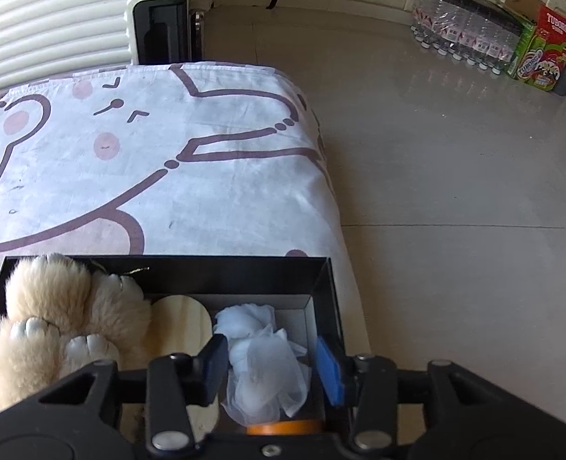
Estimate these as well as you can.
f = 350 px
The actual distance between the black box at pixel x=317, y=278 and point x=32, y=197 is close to 30.2 cm.
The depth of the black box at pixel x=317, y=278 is 21.8 cm.
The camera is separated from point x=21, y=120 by 37.0 cm.
